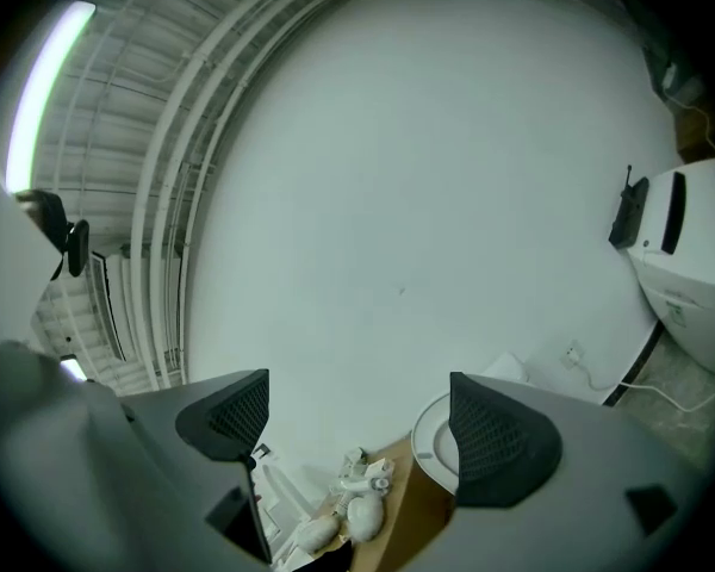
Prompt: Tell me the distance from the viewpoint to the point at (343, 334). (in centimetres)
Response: 67.4 centimetres

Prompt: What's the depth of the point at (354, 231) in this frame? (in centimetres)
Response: 62.2 centimetres

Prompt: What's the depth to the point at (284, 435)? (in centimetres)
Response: 93.0 centimetres

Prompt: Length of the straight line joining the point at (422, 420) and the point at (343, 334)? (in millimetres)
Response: 402 millimetres

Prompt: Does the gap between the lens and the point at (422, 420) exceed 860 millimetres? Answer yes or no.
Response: no

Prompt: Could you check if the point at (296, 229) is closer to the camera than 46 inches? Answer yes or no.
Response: yes

